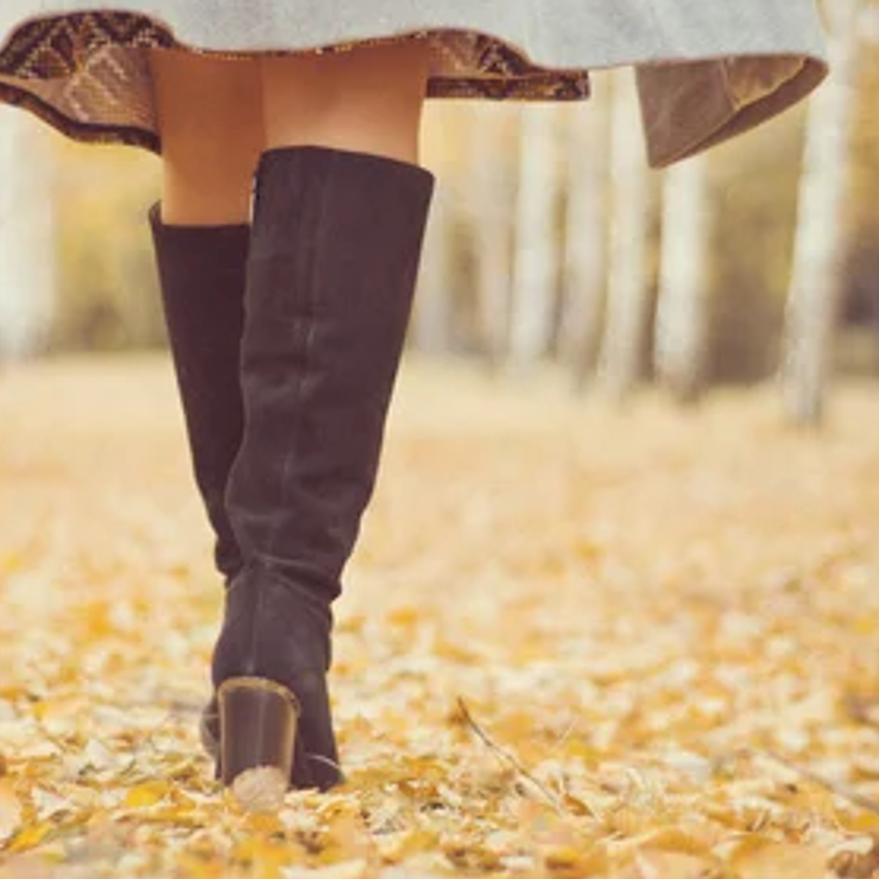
estimated depth of the boot heel at 257,741 (m): 1.68
the boot heel at 257,741 grip opening (m): 0.05
the black suede boot at 308,444 size along longest axis (m): 0.45
the boot heel at 257,741 major axis length (m): 0.09
